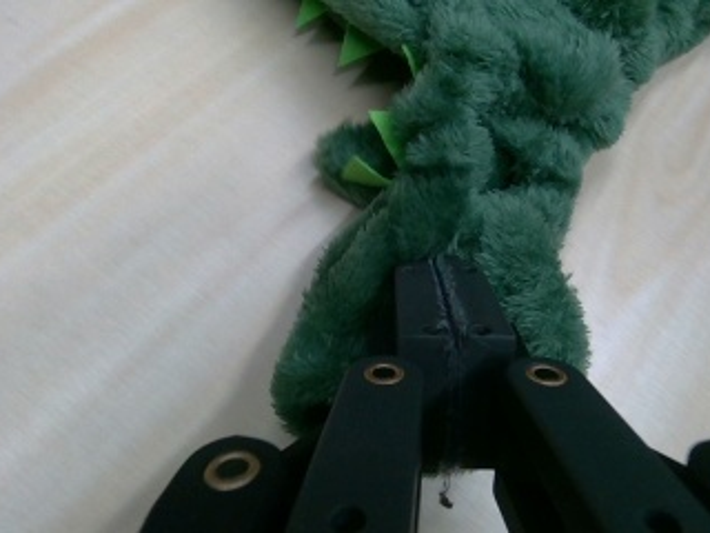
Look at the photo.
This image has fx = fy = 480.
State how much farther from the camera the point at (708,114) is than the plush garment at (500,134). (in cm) 6.0 cm.
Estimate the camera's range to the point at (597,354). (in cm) 11.8 cm.
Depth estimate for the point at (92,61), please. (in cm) 13.1 cm.
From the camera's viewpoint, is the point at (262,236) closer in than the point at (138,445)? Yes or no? No.
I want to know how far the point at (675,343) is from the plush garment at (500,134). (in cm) 7.7 cm.
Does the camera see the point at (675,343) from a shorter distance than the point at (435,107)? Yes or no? No.
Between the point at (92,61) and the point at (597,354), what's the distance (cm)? 15.2 cm.
